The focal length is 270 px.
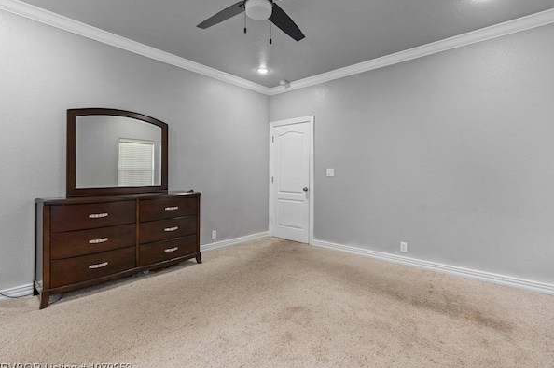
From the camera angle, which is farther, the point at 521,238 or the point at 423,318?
the point at 521,238

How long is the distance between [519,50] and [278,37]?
8.17 ft

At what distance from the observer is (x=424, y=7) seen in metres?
2.44

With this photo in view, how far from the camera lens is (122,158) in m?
3.18

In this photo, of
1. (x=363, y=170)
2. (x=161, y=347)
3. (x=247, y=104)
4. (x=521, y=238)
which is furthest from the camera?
(x=247, y=104)

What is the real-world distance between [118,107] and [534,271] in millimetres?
4755

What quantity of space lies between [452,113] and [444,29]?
899mm

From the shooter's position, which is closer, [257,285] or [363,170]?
[257,285]

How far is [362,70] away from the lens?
3739 millimetres

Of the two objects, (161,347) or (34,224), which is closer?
(161,347)

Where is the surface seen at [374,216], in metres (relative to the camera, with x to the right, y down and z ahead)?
(1.35, 0.45, 3.68)

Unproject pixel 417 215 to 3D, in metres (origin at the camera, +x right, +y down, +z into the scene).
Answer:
(1.76, 0.39, 3.31)

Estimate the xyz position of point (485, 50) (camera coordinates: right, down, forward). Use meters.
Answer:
(2.25, -1.44, 2.81)

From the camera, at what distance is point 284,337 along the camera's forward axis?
1.88 metres

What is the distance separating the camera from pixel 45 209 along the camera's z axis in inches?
91.2

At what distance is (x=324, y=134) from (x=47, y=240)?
3.50 meters

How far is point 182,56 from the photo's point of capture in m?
3.58

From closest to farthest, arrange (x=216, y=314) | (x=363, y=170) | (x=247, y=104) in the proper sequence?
(x=216, y=314), (x=363, y=170), (x=247, y=104)

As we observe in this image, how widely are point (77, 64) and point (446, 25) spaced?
387 cm

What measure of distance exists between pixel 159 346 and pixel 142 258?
133 cm

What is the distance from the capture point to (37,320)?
2.14m

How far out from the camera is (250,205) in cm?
465

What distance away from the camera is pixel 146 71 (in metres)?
3.39
